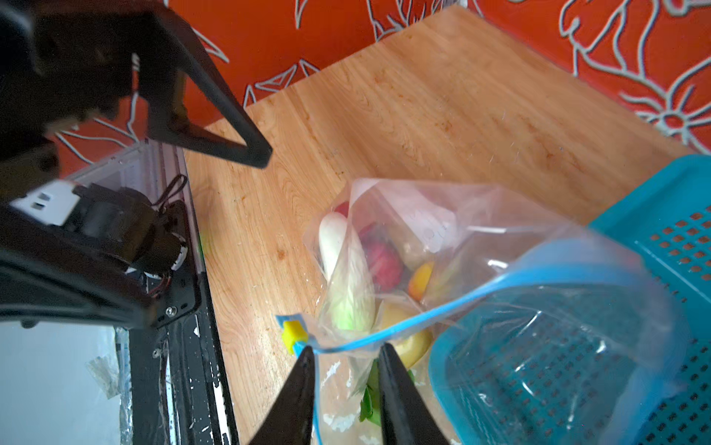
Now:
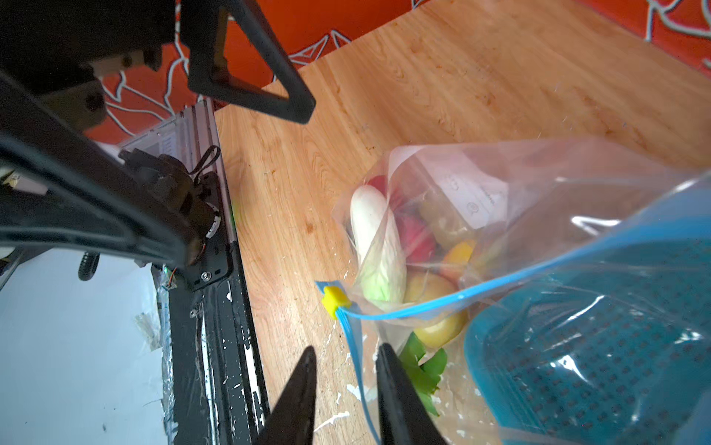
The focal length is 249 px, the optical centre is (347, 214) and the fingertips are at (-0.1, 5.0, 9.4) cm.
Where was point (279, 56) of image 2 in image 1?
[234, 110]
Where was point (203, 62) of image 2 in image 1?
[160, 113]
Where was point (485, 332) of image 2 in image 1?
[446, 352]
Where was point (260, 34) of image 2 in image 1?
[216, 92]
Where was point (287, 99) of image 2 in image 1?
[245, 146]
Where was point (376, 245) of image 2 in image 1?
[344, 272]
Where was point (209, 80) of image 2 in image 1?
[168, 130]
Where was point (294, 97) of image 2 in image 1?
[252, 145]
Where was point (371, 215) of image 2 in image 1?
[338, 242]
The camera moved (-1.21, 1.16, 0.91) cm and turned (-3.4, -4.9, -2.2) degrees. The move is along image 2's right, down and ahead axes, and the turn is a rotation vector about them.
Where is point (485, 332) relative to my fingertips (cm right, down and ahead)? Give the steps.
In image 1: (446, 352)
Lens distortion: small
With the camera's turn undone = (446, 352) rotated by (3.4, 4.9, 2.2) degrees = (463, 342)
Disparity in x = 463 - 485 = -22 px
Pixels from centre = 463 - 347 = 116 px
Depth = (focal length * move right - pixels from centre * move ahead) / disparity = (249 * (-1.21) - 116 * 0.91) / (-22) = (-301.29 - 105.56) / (-22) = -406.85 / (-22) = 18.5 cm
Right of the camera ~ 10.3 cm
Down from the camera ~ 8.2 cm
Offset = (right, down, depth) - fingertips = (10.3, 8.2, 18.5) - (-0.1, 5.0, 9.4) = (10.4, 3.2, 9.1) cm
Between the fingers? no
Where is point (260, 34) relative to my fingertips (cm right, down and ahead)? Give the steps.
In image 1: (216, 92)
Lens distortion: small, but non-square pixels can throw off triangulation
Depth ~ 12.1 cm
Right of the camera ~ -4.2 cm
Down from the camera ~ -8.2 cm
Offset = (right, down, depth) - fingertips = (-4.2, -8.2, 12.1) - (-0.1, 5.0, 9.4) = (-4.1, -13.2, 2.7) cm
Between the fingers? no
